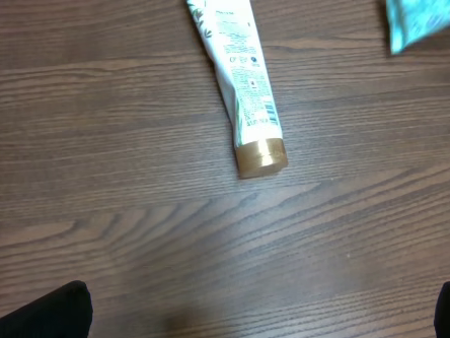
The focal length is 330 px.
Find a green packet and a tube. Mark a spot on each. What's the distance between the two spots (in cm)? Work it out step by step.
Green packet: at (420, 16), depth ≈ 34.6 cm
Tube: at (223, 16), depth ≈ 33.1 cm
Offset in the image plane ≈ 20.7 cm
Depth offset = 34.6 − 33.1 = 1.5 cm
Total distance = √(offset in the image plane² + depth offset²) = √(20.7² + 1.5²) = 20.8 cm
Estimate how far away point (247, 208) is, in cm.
34.6
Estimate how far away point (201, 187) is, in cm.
34.3
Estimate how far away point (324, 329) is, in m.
0.344
